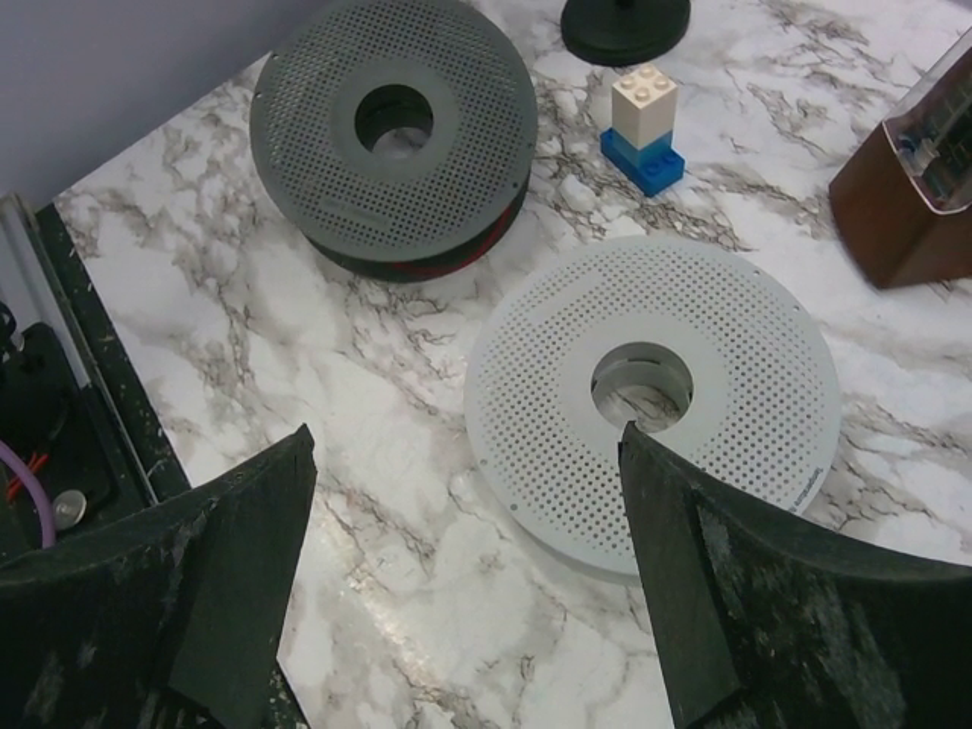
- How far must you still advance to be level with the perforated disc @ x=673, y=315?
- The remaining forward travel before the fingers are even with the perforated disc @ x=673, y=315 is 16.1 centimetres.
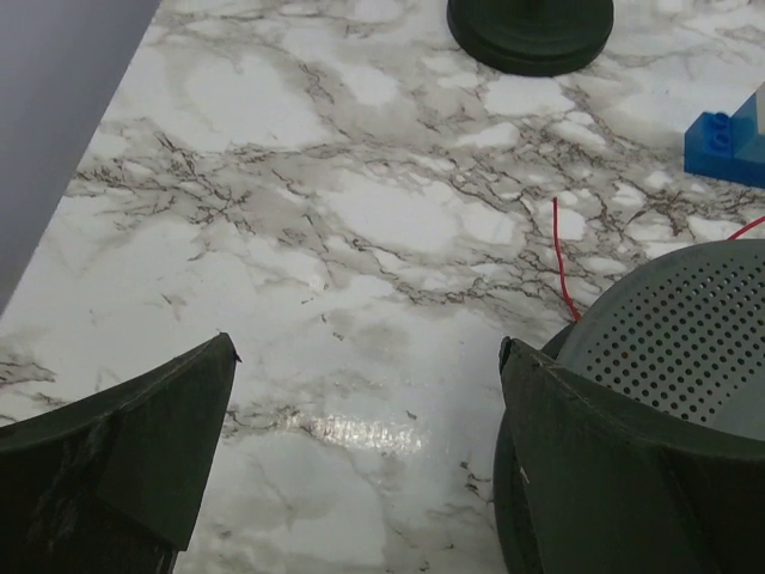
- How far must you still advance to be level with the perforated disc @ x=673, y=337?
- The remaining forward travel before the fingers are even with the perforated disc @ x=673, y=337 is 1.6 centimetres.
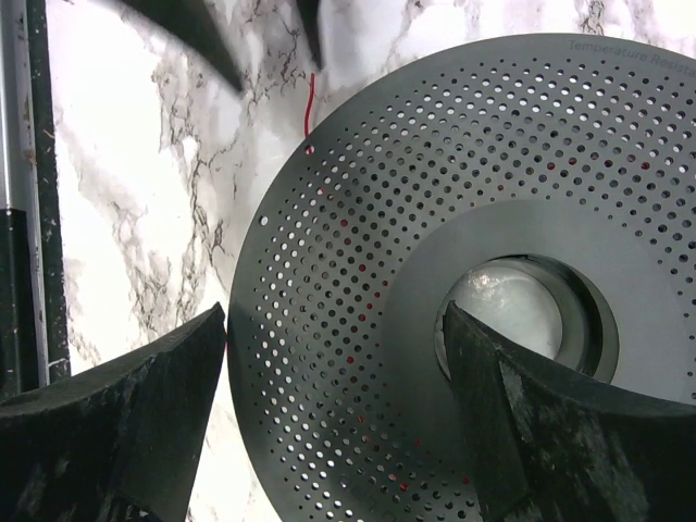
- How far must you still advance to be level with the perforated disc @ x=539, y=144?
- The remaining forward travel before the fingers are even with the perforated disc @ x=539, y=144 is 3.3 centimetres.
